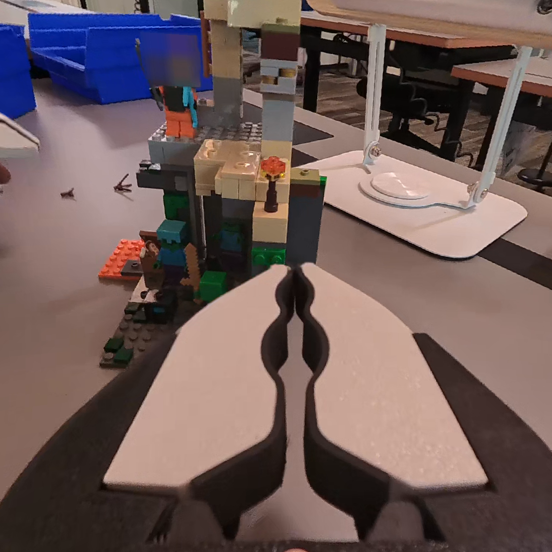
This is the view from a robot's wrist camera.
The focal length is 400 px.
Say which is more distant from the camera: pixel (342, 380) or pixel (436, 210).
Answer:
pixel (436, 210)
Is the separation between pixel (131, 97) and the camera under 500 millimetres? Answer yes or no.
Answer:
No.
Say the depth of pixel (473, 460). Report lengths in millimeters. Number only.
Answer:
64
